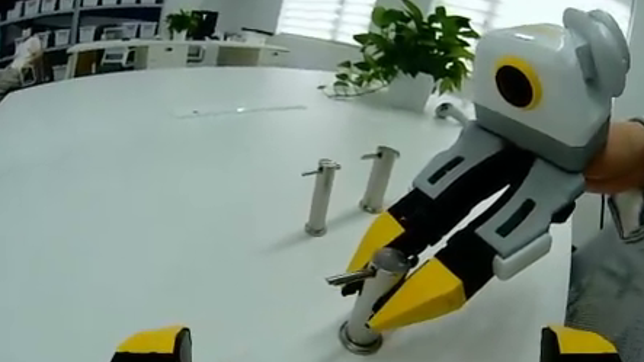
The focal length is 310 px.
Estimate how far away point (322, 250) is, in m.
0.24
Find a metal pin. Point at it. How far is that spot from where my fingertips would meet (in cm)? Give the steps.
Where the fingertips would meet: pixel (369, 341), depth ≈ 11.6 cm
Metal pin: pixel (384, 159), depth ≈ 28.8 cm
Ahead = object depth - fingertip depth = 28.8 - 11.6 = 17.2 cm
Right of the fingertips ≈ 1.9 cm
Down from the fingertips ≈ -9.4 cm
Total distance = √(ahead² + right² + down²) = √(17.2² + 1.9² + (-9.4)²) = 19.7 cm
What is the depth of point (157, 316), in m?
0.14
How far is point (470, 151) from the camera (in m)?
0.17
